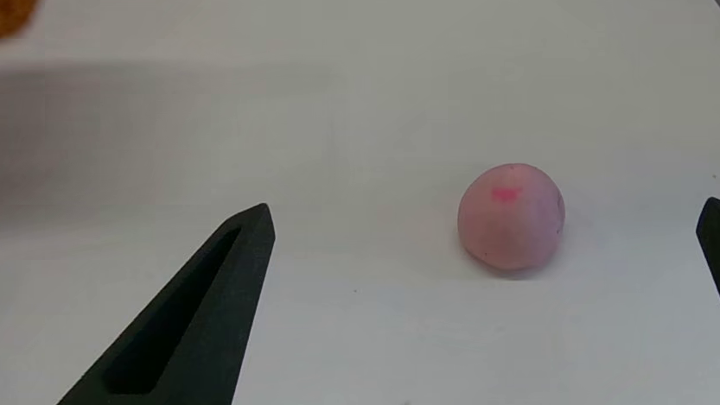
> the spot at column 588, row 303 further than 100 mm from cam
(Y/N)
Y
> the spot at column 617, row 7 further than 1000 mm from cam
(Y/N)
N
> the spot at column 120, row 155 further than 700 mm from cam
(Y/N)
N
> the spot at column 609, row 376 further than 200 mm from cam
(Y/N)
Y
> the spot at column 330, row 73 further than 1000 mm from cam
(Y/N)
N
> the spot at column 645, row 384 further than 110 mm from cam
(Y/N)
Y
